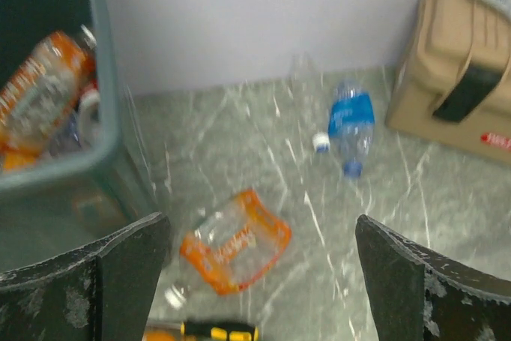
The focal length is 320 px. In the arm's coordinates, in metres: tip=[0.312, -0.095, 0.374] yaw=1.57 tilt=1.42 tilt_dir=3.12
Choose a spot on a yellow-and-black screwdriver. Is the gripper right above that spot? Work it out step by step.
Yellow-and-black screwdriver: pixel (234, 333)
Going straight down, the gripper lands at: (244, 322)
Gap right in the image ≈ -0.013 m
Gap up in the image ≈ -0.016 m
Image right, in the arm's axes = (cos(yaw), sin(yaw)) = (cos(1.57), sin(1.57)) = (0.001, 1.000)
Image up, in the arm's axes = (-sin(yaw), cos(yaw)) = (-1.000, 0.001)
Move = gap right * image right + gap up * image up = -0.013 * (0.001, 1.000) + (-0.016) * (-1.000, 0.001) = (0.016, -0.013) m
Target = tip + move = (0.312, -0.095) + (0.016, -0.013) = (0.328, -0.108) m
Length of the move = sqrt(0.016^2 + (-0.013)^2) = 0.021 m
Lined up (within 0.02 m)? 0.021 >= 0.02, so no
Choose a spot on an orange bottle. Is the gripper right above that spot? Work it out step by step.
Orange bottle: pixel (29, 109)
Going straight down, the gripper lands at: (244, 322)
Gap right in the image ≈ -0.263 m
Gap up in the image ≈ 0.198 m
Image right, in the arm's axes = (cos(yaw), sin(yaw)) = (cos(1.57), sin(1.57)) = (0.001, 1.000)
Image up, in the arm's axes = (-sin(yaw), cos(yaw)) = (-1.000, 0.001)
Move = gap right * image right + gap up * image up = -0.263 * (0.001, 1.000) + 0.198 * (-1.000, 0.001) = (-0.198, -0.263) m
Target = tip + move = (0.312, -0.095) + (-0.198, -0.263) = (0.114, -0.358) m
Length of the move = sqrt((-0.198)^2 + (-0.263)^2) = 0.329 m
Lined up (within 0.02 m)? 0.329 >= 0.02, so no
